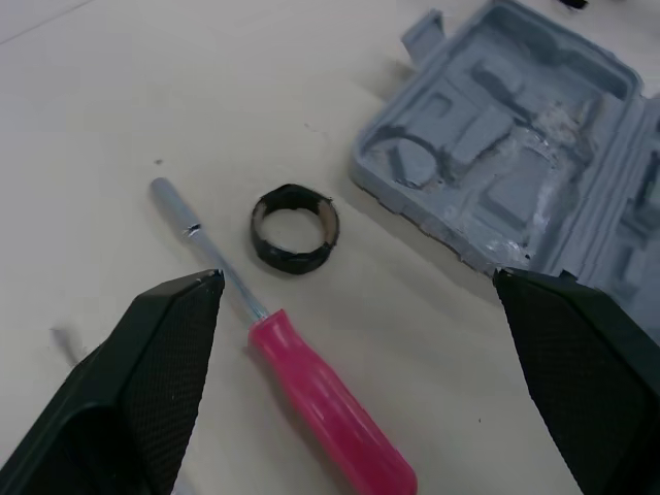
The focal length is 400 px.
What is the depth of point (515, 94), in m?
0.253
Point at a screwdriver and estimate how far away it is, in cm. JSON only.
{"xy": [344, 428], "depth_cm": 14.5}
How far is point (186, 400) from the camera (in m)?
0.076
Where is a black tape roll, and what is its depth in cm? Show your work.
Location: (292, 196)
Edge pixels: (253, 209), (332, 248)
Size in pixels = √((332 - 253)² + (248 - 209)²) = 88 px
Real size ≈ 4.0 cm
Distance = focal length · real size / size in pixels = 400 · 4.0 / 88 = 18.2 cm
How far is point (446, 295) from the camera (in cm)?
18.9
